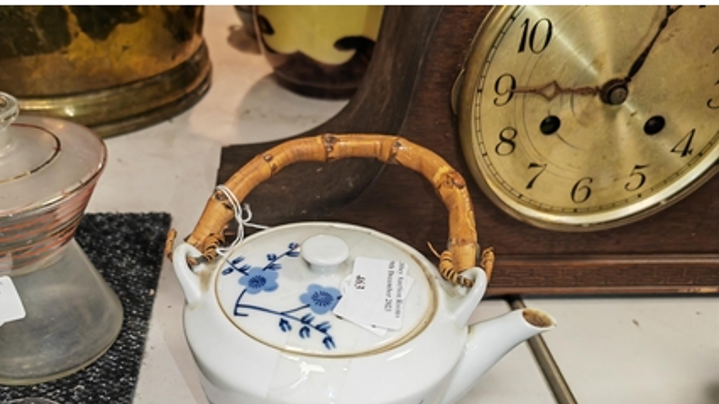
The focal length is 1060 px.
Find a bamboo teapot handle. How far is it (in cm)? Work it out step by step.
Location: (351, 149)
Endpoints: (215, 190), (469, 200)
Size in pixels = √((469 − 215)² + (200 − 190)²) = 254 px
Physical size ≈ 11.8 cm
Distance from the camera = focal length × physical size ÷ size in pixels = 1060 × 11.8 ÷ 254 = 49.2 cm
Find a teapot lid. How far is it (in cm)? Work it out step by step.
Location: (325, 289)
Endpoints: (215, 283), (435, 296)
Size in pixels = √((435 − 215)² + (296 − 283)²) = 220 px
Physical size ≈ 9.5 cm
Distance from the camera = focal length × physical size ÷ size in pixels = 1060 × 9.5 ÷ 220 = 45.8 cm
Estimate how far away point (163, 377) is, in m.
0.59
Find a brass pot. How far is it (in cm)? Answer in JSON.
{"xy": [78, 63], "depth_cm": 74.2}
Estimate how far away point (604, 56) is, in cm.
52.4
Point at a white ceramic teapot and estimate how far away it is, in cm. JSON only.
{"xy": [334, 332], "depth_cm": 44.4}
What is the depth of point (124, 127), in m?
0.80
